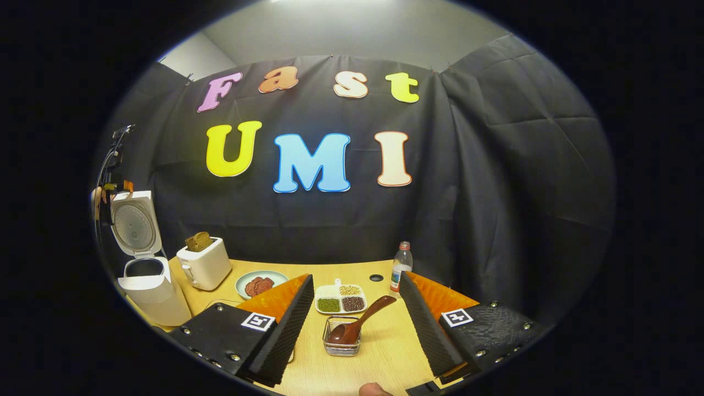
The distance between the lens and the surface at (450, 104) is 79 centimetres.
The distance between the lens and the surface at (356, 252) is 79 centimetres.
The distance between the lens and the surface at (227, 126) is 65 centimetres.
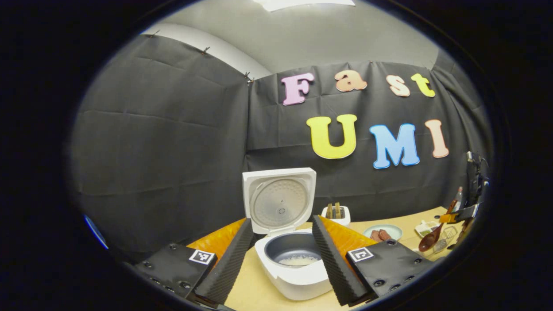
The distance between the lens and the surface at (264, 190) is 42 centimetres.
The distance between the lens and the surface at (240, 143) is 112 centimetres.
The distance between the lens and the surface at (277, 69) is 275 centimetres.
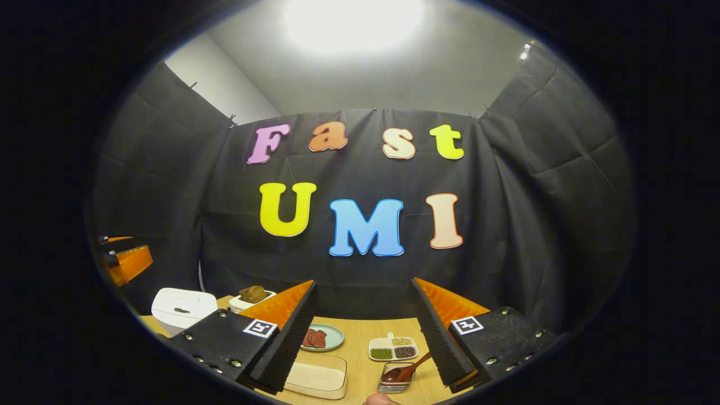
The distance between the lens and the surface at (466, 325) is 6 centimetres.
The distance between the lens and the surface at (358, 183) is 90 centimetres.
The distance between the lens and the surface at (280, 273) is 77 centimetres.
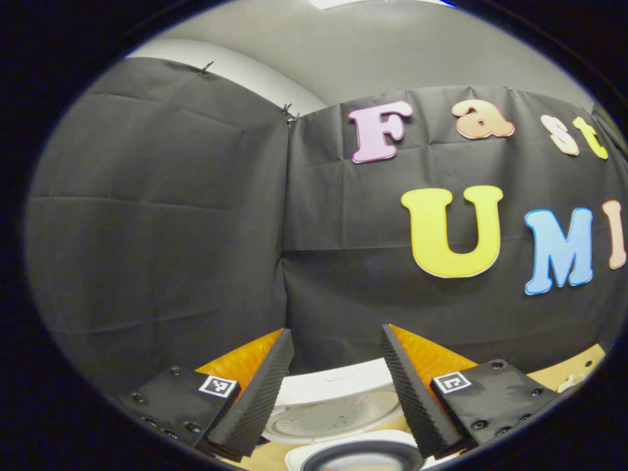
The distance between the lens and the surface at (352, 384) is 16 centimetres.
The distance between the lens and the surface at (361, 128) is 81 centimetres.
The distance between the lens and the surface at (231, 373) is 8 centimetres.
